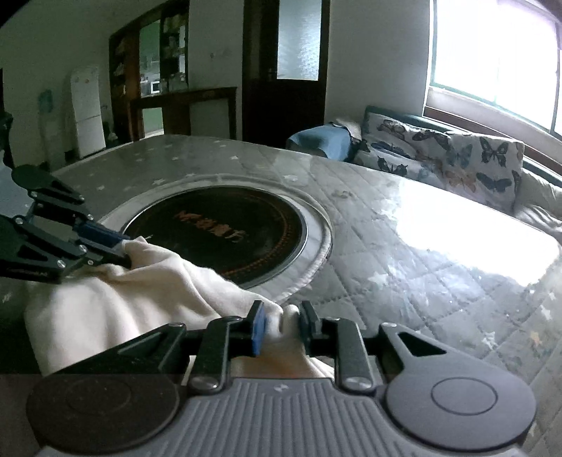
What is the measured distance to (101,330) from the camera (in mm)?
146

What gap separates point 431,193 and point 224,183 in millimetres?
372

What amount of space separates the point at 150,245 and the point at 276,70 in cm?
272.6

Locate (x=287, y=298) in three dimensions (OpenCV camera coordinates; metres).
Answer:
(0.003, 0.046, 0.216)

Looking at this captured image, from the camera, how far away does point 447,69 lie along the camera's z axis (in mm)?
1719

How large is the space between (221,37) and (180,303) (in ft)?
9.633

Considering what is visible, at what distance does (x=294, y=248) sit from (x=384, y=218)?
141mm

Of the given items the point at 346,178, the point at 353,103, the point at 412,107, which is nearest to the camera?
the point at 346,178

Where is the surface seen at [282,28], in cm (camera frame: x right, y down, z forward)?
(-1.3, -219.0, 199.2)

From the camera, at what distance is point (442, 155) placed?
54.26 inches

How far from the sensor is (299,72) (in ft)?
7.252

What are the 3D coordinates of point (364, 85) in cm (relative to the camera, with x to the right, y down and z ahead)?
(62.0, -122.0, 168.2)

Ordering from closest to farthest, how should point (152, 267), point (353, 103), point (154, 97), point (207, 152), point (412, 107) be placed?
point (152, 267) → point (207, 152) → point (412, 107) → point (353, 103) → point (154, 97)

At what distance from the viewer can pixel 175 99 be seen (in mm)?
2082

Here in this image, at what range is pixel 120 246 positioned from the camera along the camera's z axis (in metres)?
0.220

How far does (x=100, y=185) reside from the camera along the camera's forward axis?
42.9 cm

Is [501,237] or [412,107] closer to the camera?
[501,237]

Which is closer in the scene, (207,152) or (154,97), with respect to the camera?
(207,152)

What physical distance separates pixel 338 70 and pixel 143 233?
2058mm

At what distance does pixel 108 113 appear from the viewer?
3.654 metres

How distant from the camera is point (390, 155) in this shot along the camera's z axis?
1480mm

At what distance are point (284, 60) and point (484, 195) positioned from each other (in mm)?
2226

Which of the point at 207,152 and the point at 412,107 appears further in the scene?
the point at 412,107
